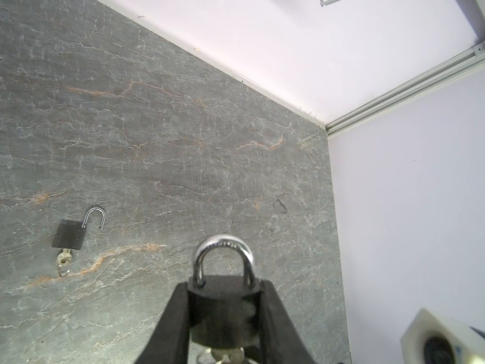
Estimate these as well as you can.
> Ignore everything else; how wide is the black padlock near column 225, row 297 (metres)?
0.029
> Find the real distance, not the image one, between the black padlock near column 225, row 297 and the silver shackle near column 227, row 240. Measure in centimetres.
2.0
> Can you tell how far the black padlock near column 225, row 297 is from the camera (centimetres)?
7.8
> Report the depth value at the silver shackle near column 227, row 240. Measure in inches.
3.3
